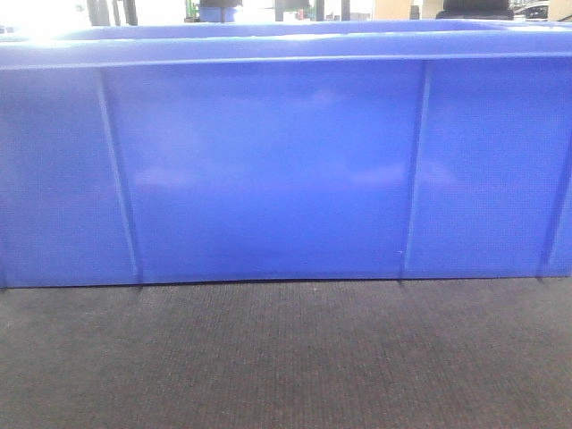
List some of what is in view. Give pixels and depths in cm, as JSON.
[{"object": "blue plastic bin", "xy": [185, 152], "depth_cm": 28.3}, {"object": "dark grey conveyor belt", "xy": [483, 353], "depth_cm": 25.8}]
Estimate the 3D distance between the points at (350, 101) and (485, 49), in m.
0.080
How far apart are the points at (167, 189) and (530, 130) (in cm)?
24.1
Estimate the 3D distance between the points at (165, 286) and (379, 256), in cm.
16.1
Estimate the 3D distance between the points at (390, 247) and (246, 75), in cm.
15.4
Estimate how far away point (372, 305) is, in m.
0.304
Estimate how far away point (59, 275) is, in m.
0.325
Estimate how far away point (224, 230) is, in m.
0.306
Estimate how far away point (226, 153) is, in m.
0.282
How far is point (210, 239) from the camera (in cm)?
31.1
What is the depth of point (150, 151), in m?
0.284
